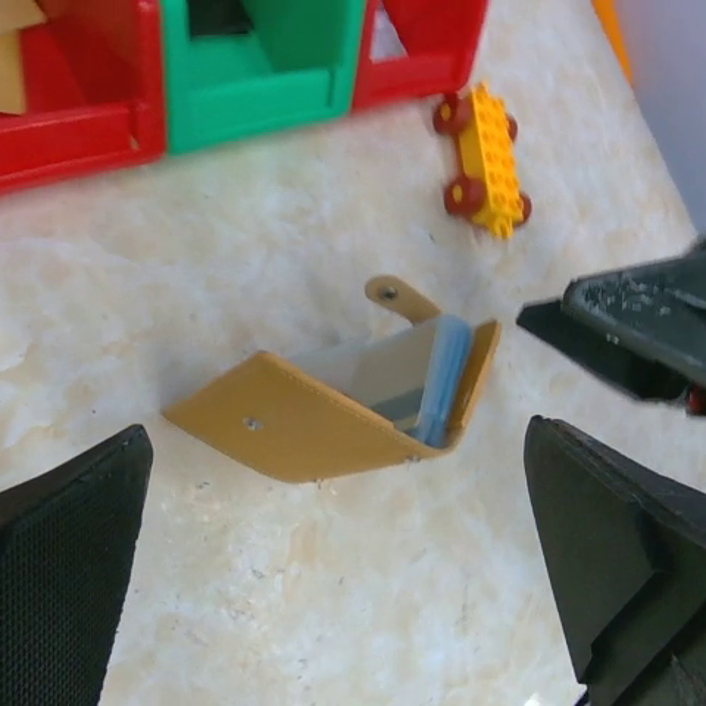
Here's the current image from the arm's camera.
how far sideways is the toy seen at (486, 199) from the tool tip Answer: right 9.3cm
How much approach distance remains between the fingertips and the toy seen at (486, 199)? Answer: 27.4cm
